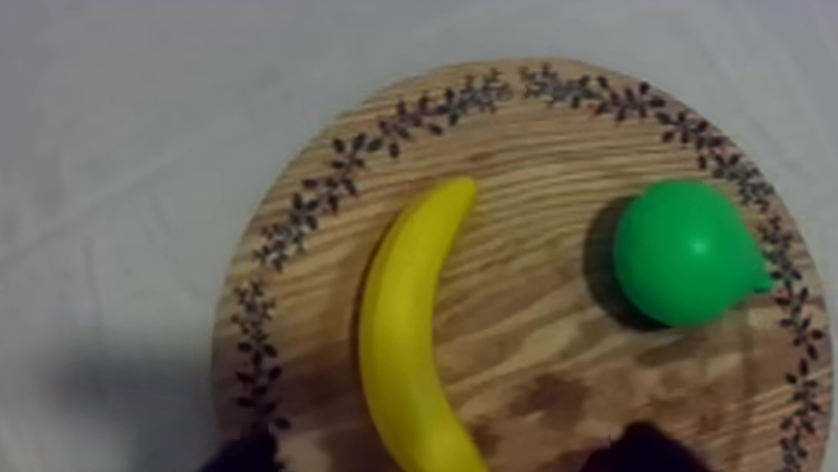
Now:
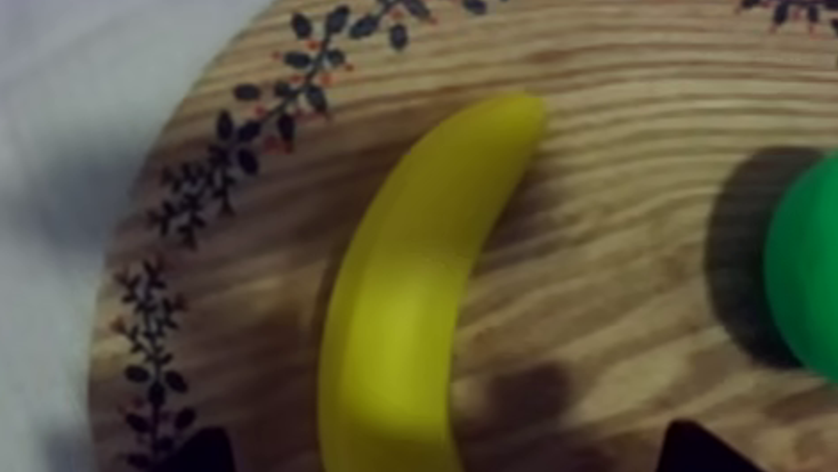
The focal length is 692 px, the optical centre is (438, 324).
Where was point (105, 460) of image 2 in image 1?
[222, 402]
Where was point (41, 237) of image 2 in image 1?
[176, 271]
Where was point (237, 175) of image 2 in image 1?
[305, 230]
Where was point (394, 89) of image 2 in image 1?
[392, 180]
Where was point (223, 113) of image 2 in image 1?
[296, 195]
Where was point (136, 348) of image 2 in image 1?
[244, 331]
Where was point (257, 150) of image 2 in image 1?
[317, 216]
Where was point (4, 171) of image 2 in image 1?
[148, 231]
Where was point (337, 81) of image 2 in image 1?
[360, 176]
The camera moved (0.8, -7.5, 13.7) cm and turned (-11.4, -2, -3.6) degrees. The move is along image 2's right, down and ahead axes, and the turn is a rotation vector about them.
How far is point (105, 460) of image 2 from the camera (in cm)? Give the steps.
Match in image 1: (222, 402)
Lens distortion: too large to triangulate
Depth ≈ 19.0 cm
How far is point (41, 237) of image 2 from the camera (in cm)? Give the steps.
Match in image 1: (176, 271)
Lens distortion: too large to triangulate
Depth ≈ 19.6 cm
